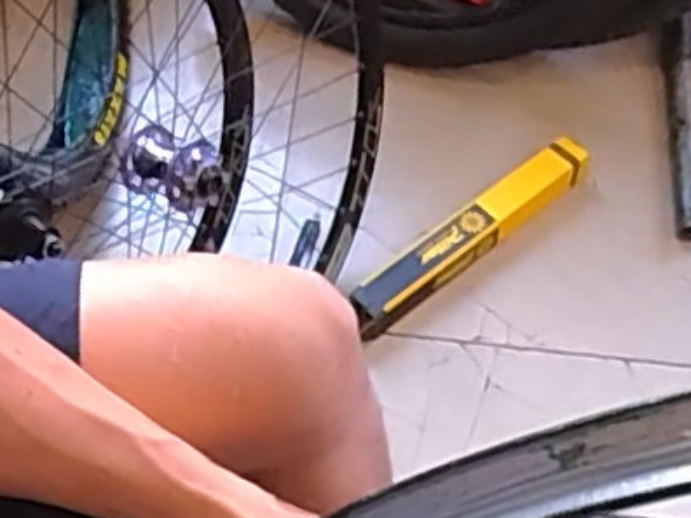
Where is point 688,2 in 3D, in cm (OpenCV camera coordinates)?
(40.1, -30.2, 122.3)

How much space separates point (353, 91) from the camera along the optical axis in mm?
1082

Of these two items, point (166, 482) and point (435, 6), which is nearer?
point (166, 482)

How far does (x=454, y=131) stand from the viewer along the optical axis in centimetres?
130.8

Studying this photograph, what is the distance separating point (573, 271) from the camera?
1190 mm

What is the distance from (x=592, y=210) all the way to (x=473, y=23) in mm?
286

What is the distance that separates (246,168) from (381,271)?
0.22 m

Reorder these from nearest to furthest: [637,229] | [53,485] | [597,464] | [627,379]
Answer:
[597,464]
[53,485]
[627,379]
[637,229]

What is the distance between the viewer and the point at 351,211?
1.12 metres

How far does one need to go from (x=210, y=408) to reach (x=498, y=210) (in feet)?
2.34

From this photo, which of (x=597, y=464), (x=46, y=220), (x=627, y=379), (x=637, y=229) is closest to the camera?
(x=597, y=464)

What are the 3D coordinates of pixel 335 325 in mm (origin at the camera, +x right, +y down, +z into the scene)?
(-6, 36, 552)

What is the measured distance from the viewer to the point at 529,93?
1323mm

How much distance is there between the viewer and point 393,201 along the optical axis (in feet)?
4.11

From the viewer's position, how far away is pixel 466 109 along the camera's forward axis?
1320 millimetres

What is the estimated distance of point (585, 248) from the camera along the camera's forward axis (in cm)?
120.5

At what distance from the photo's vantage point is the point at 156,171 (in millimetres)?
882

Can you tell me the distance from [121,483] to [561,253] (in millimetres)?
833

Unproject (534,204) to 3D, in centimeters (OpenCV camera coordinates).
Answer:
(22.0, -6.4, 120.8)

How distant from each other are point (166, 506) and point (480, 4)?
3.308 feet

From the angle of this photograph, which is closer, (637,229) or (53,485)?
(53,485)

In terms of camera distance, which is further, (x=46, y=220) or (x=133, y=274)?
(x=46, y=220)

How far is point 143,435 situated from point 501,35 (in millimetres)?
953
